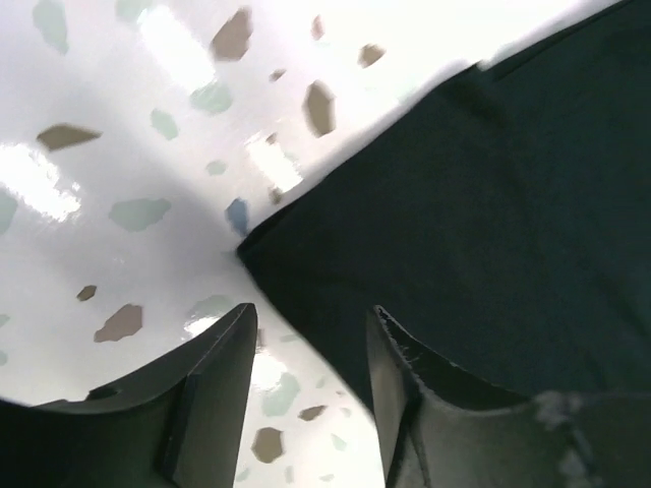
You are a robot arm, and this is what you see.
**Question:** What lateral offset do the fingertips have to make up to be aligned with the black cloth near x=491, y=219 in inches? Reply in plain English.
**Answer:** Just about 3.7 in right.

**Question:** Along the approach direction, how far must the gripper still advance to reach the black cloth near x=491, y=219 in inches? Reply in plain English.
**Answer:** The black cloth near x=491, y=219: 2.8 in.

